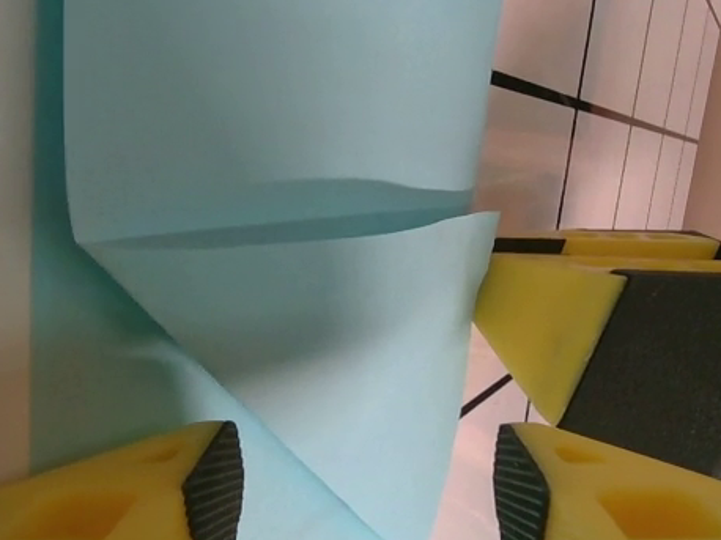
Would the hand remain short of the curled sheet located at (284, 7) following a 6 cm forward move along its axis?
No.
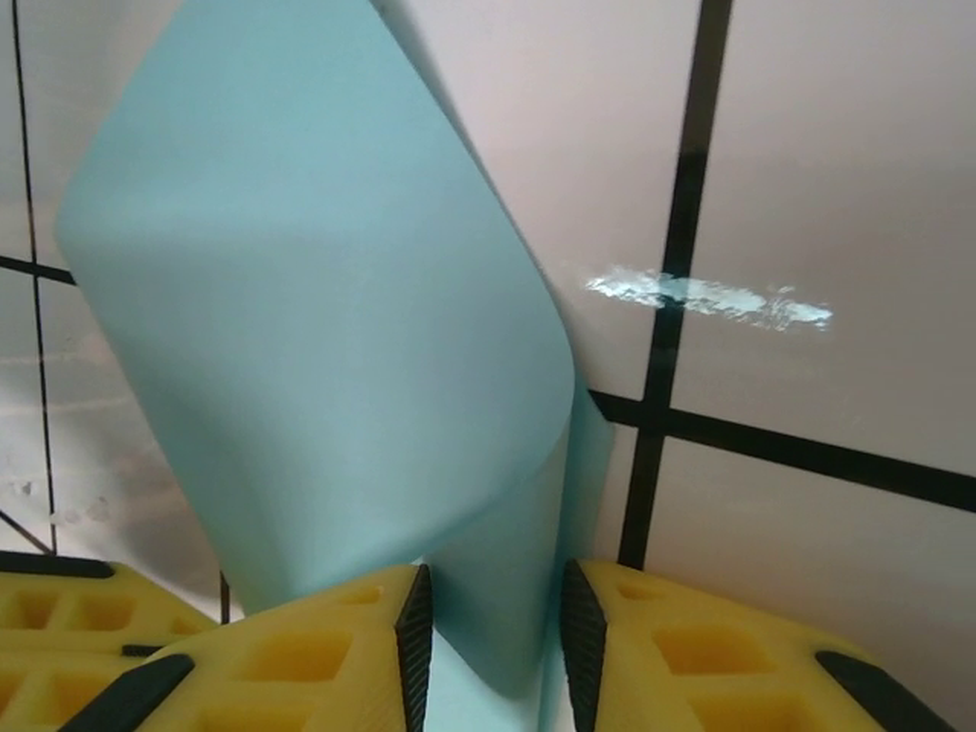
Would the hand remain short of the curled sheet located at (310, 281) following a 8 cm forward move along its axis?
No.
